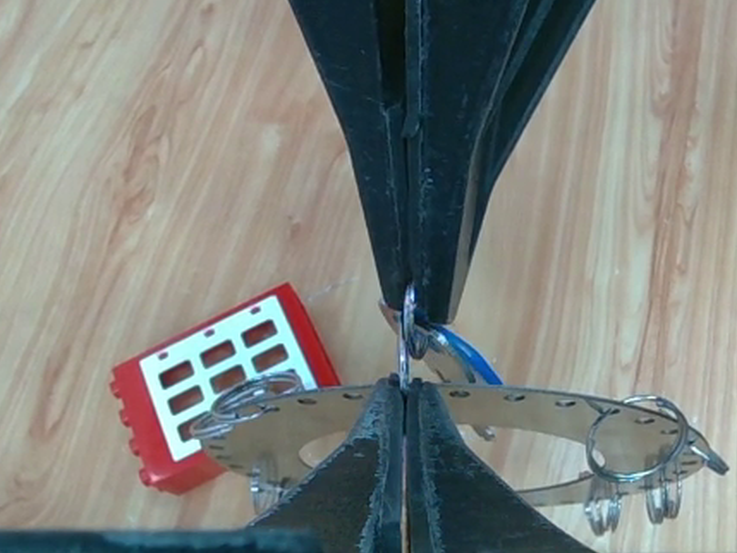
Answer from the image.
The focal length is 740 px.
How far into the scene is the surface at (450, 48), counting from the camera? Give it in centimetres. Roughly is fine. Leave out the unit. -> 10
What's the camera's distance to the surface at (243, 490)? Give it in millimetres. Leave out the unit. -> 361
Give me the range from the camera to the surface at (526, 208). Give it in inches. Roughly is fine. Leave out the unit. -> 16
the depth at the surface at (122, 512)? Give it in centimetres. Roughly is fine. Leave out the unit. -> 37
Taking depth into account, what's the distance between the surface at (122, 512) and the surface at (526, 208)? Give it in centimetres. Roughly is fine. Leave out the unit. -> 26
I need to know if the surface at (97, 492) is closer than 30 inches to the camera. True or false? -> True.
